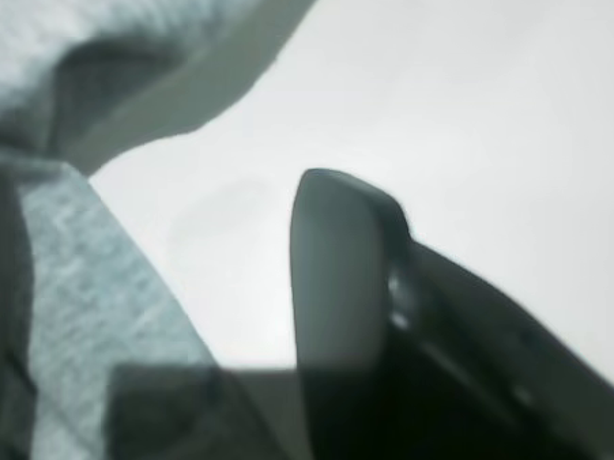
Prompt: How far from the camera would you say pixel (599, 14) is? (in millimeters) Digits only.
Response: 128

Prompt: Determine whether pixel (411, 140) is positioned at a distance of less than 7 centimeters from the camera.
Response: No

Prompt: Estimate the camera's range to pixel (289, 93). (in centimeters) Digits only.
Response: 12.8

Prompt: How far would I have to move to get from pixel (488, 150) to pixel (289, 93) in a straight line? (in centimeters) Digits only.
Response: 3.3

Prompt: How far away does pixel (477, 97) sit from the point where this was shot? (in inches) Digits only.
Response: 5.0

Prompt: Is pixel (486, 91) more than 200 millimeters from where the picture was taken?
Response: No

